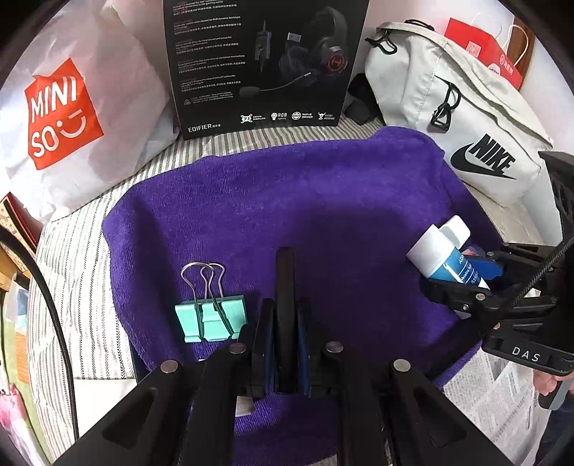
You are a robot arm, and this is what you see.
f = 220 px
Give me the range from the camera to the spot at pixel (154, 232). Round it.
Its depth is about 14 centimetres.
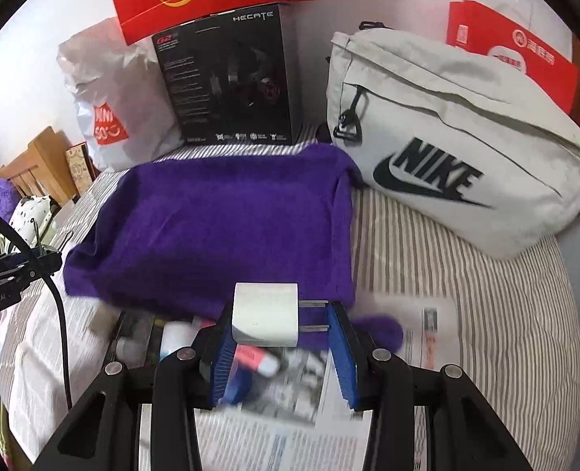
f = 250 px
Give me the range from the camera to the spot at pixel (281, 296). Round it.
Its depth is about 10 centimetres.
